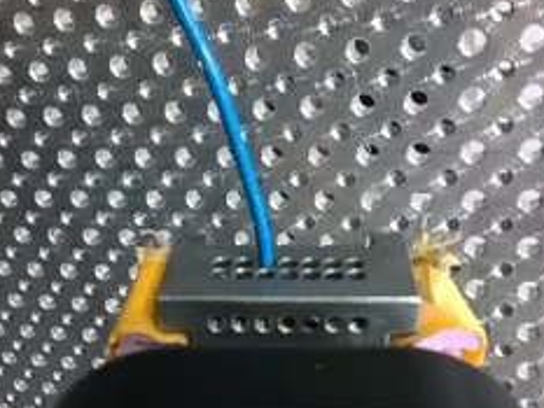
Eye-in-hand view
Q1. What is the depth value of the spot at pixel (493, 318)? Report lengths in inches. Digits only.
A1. 11.4

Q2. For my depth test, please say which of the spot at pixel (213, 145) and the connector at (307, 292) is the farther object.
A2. spot at pixel (213, 145)

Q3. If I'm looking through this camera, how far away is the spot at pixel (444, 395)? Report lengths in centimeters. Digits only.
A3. 7.6

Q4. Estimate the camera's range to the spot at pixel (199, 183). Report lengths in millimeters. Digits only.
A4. 308

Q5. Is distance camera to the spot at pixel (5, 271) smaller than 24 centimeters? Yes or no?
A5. no

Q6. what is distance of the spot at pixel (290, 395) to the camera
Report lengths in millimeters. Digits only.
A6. 77

